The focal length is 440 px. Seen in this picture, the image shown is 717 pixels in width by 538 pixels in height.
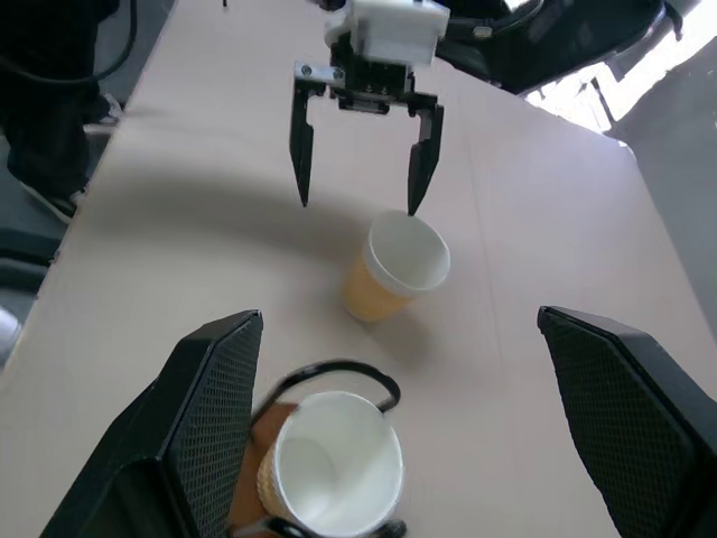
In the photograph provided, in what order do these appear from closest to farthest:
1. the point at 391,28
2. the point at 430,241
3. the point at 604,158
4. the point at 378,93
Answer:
the point at 391,28 → the point at 378,93 → the point at 430,241 → the point at 604,158

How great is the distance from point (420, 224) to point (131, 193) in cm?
24.6

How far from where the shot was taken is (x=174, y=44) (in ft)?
1.59

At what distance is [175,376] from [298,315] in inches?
12.14

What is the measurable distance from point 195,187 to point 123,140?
76 millimetres

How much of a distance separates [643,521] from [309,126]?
0.966 feet

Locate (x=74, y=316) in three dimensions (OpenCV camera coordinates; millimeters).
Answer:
(-192, 34, 304)

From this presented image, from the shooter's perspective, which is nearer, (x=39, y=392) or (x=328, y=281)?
(x=39, y=392)

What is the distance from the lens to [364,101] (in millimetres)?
307

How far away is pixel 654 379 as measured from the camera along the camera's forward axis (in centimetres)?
6.7

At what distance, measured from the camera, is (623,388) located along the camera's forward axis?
7.2 cm

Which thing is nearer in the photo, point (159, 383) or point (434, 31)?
point (159, 383)

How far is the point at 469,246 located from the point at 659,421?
18.38 inches

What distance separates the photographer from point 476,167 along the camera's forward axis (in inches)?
23.98

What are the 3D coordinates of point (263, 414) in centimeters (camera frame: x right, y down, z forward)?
(-6.2, 10.2, 31.0)

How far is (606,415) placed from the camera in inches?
3.03

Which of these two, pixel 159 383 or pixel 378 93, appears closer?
pixel 159 383

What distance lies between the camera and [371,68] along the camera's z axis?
0.28 meters

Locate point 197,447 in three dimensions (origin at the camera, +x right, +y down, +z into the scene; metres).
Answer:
(-0.023, 0.027, 0.066)

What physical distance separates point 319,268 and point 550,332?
320 millimetres

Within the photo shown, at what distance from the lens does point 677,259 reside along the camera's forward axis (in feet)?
2.52

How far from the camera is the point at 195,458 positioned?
6.5 centimetres

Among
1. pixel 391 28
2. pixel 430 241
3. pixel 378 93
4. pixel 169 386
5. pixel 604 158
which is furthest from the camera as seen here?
pixel 604 158
